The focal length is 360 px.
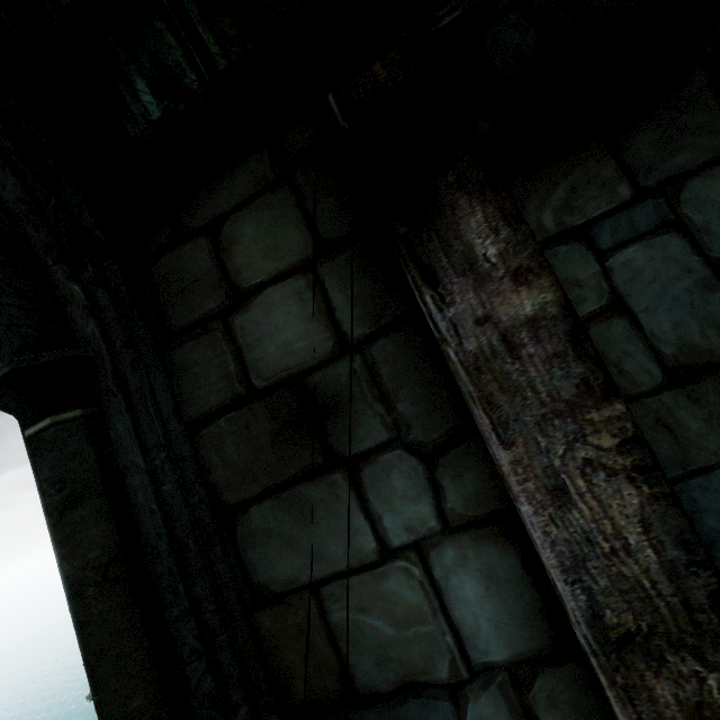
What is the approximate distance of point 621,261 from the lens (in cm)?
138

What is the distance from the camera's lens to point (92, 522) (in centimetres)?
102

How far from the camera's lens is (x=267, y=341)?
1.16 metres

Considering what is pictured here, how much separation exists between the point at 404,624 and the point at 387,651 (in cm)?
10

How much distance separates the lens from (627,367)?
1353 millimetres

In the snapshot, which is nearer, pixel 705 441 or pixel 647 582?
pixel 647 582

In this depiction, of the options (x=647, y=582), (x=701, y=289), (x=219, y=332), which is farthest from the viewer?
(x=701, y=289)

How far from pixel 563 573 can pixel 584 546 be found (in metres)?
0.09

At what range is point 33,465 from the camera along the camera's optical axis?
1.17 meters

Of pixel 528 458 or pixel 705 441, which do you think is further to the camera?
pixel 705 441

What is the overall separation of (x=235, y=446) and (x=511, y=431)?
840 millimetres

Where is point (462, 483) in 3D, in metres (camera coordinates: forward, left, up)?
(0.98, -0.28, -0.34)

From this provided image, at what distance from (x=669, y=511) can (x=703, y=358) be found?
780mm

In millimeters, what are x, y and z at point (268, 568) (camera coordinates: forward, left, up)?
(1130, 288, -655)

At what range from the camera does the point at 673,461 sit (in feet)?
4.27

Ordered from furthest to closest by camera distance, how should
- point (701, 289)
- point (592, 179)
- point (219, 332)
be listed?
point (592, 179) → point (701, 289) → point (219, 332)

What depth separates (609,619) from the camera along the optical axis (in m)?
0.86

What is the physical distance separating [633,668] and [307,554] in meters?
0.85

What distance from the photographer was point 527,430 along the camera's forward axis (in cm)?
93

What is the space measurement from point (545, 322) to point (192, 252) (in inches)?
44.8

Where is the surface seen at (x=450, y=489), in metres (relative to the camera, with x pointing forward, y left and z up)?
(0.99, -0.25, -0.36)

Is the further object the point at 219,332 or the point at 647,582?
the point at 219,332

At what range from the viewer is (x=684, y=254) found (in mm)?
1326
